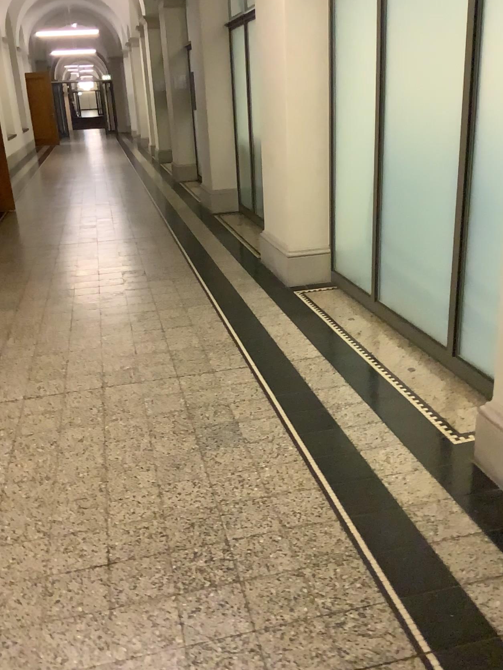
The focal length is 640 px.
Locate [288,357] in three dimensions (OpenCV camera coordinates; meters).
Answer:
(0.22, 0.13, 3.68)

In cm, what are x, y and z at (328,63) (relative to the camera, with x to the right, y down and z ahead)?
(55, -196, 458)

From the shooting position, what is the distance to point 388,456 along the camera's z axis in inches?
104

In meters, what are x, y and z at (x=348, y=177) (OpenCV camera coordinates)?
(0.72, -1.16, 4.69)

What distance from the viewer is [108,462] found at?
271 cm

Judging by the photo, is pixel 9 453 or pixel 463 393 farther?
pixel 463 393

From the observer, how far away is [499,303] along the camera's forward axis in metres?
2.36

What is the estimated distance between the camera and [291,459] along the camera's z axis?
2.68m

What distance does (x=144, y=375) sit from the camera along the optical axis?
3527 mm

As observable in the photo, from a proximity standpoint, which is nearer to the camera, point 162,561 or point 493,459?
point 162,561

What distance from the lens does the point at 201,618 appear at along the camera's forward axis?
1.89 meters

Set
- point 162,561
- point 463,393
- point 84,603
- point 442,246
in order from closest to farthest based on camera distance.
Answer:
point 84,603, point 162,561, point 463,393, point 442,246

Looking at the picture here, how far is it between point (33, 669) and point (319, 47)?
4063mm

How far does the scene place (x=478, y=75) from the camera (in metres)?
2.86

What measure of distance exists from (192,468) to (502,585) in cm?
123

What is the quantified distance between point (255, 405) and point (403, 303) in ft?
4.38

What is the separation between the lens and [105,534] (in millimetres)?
2270

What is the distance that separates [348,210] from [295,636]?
349 cm

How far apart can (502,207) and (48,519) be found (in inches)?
84.5

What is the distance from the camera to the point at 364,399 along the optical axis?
3138mm

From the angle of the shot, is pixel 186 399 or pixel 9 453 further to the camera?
pixel 186 399

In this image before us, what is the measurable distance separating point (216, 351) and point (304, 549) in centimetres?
181

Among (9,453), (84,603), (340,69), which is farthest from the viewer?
(340,69)
